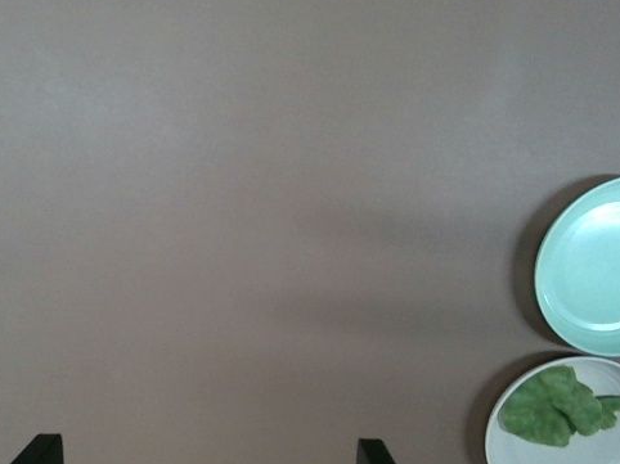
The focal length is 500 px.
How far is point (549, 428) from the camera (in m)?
0.577
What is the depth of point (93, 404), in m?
0.586
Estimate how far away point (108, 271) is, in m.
0.551
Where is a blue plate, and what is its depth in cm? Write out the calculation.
Pixel: (593, 256)
Endpoints: (592, 189), (592, 352)
Size in the image = 352 - 189 = 163 px
Physical size ≈ 18.0 cm
Distance from the camera = focal length × physical size / size in the image = 500 × 18.0 / 163 = 55.2 cm
